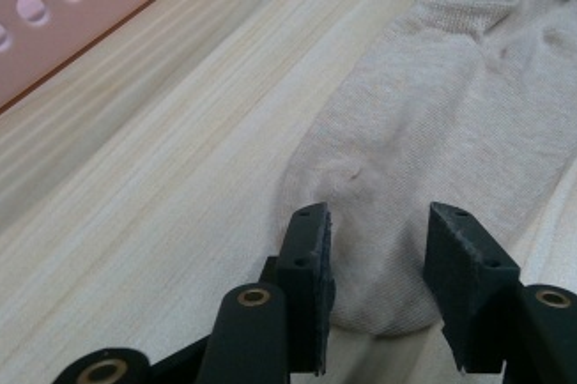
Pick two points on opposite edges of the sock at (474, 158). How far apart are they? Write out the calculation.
Actual span ≈ 8.3 cm
Edge pixels: (352, 73), (541, 205)
Apparent span = sqrt((541 - 352)^2 + (205 - 73)^2) = 231 px
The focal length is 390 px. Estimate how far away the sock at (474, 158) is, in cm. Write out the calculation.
Distance = focal length * actual span / apparent span = 390 * 8.3 / 231 = 14.0 cm
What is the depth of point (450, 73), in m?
0.148
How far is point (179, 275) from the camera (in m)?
0.114
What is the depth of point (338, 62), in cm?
15.1
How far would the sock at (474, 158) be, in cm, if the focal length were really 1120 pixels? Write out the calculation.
Distance = focal length * actual span / apparent span = 1120 * 8.3 / 231 = 40.2 cm
